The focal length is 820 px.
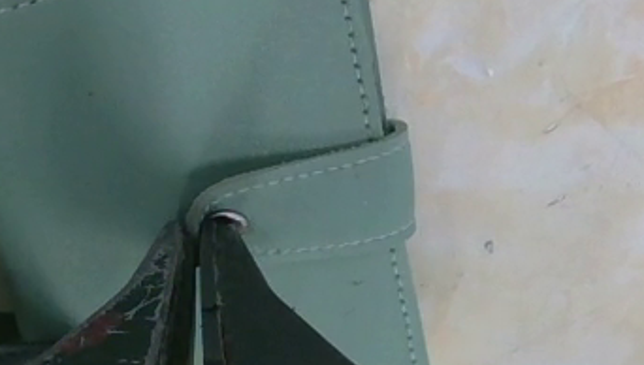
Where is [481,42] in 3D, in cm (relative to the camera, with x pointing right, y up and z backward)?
(3.1, 2.8, -16.8)

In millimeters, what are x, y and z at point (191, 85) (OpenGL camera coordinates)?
(-24, 17, -145)

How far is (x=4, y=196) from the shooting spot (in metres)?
0.144

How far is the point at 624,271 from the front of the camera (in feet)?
0.661

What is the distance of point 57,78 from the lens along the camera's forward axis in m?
0.138

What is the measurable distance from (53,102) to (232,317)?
0.063 m

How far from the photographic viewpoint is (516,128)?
178 mm

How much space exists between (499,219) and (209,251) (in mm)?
82

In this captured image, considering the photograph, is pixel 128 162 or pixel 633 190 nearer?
pixel 128 162

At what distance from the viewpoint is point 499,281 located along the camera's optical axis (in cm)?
19.3

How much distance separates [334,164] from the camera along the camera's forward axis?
15.5 cm

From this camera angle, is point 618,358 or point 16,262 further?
point 618,358

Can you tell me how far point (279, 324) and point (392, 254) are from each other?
0.074 m

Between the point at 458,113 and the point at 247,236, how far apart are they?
5.2 cm

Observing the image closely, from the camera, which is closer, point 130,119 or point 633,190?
point 130,119

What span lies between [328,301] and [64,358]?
89mm

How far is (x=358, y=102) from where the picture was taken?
15.4 cm

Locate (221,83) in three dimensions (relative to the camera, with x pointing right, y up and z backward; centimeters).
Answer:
(-1.9, 1.8, -14.6)

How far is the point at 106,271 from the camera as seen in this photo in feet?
0.507

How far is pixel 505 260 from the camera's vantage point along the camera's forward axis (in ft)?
0.626

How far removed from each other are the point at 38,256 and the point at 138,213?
0.021 meters
